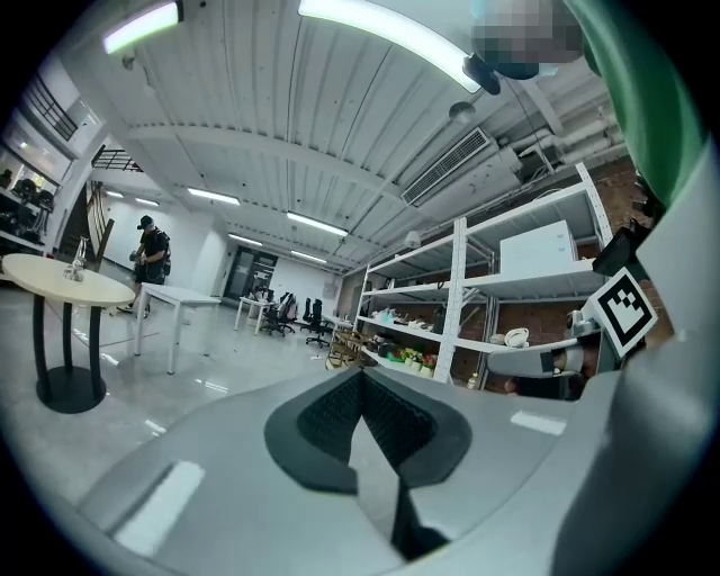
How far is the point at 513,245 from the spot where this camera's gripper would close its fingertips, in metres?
1.28

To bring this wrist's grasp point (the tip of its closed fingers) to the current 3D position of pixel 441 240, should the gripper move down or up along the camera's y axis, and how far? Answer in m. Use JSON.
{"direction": "up", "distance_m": 0.463}

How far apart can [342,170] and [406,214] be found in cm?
139.1

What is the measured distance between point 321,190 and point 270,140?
1183 millimetres

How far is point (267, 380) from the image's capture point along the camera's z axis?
1.73 meters

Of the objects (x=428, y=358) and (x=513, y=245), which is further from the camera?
(x=428, y=358)

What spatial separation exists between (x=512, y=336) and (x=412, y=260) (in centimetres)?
148.8

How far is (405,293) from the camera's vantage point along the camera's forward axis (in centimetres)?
197.6

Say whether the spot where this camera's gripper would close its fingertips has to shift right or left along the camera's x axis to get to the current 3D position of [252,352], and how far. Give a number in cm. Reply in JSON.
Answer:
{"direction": "left", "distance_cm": 174.2}

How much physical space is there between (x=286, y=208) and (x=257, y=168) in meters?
1.23

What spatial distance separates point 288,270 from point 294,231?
1.55m

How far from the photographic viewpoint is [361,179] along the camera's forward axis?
2.01 metres

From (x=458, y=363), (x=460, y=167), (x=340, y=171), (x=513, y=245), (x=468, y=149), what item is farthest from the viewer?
(x=340, y=171)

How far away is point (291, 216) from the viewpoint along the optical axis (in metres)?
2.94

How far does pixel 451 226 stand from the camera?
2205 mm

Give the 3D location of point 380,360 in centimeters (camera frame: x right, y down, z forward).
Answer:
(26.7, 88.0, 182.8)

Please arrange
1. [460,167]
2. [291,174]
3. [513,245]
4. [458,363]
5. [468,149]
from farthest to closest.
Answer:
[291,174], [458,363], [460,167], [468,149], [513,245]

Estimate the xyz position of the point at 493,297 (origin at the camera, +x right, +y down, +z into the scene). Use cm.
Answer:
(121.7, 12.3, 127.8)

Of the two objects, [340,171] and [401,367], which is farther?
[340,171]

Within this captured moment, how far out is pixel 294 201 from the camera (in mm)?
3144

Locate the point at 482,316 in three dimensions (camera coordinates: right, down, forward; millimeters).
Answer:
(1262, 334, 1476)

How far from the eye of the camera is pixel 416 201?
2.10m

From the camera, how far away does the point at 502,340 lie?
0.80m

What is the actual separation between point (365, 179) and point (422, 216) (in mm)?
1261

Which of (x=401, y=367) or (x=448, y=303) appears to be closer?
(x=448, y=303)

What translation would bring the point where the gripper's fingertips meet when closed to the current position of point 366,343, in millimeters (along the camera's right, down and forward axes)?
(126, 867, 2401)

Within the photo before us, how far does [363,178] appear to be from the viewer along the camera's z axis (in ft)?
6.61
